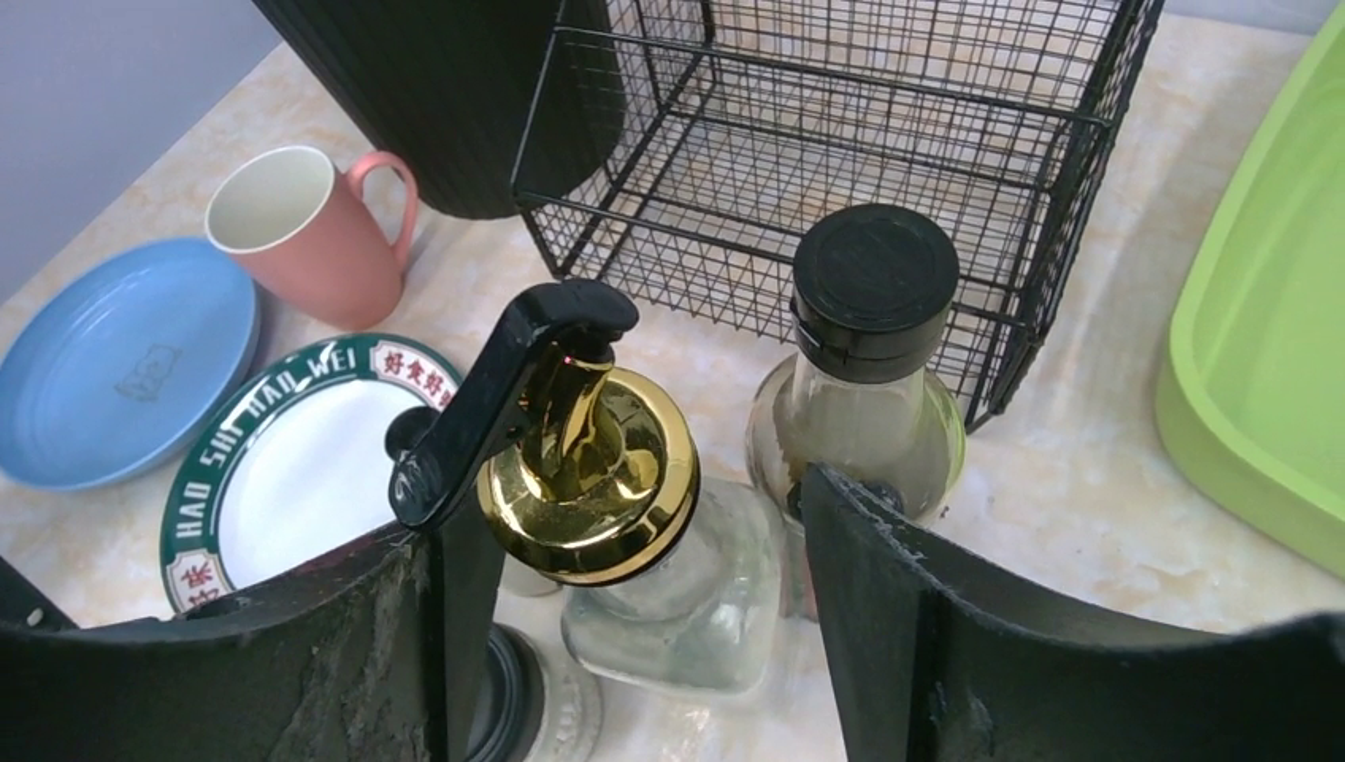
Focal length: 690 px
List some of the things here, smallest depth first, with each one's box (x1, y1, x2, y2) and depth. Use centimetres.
- glass pump bottle: [389, 281, 782, 700], 9.7 cm
- glass bottle black cap: [791, 205, 958, 383], 12.9 cm
- glass pump bottle: [747, 205, 964, 618], 12.9 cm
- glass bottle black cap: [466, 624, 546, 762], 23.9 cm
- green plastic tray: [1156, 5, 1345, 578], 35.0 cm
- black trash bin: [254, 0, 625, 219], 39.0 cm
- white plate green rim: [160, 333, 460, 613], 44.0 cm
- pink mug: [205, 146, 419, 330], 45.0 cm
- black wire basket: [514, 0, 1163, 427], 48.8 cm
- blue plate: [0, 238, 260, 491], 48.9 cm

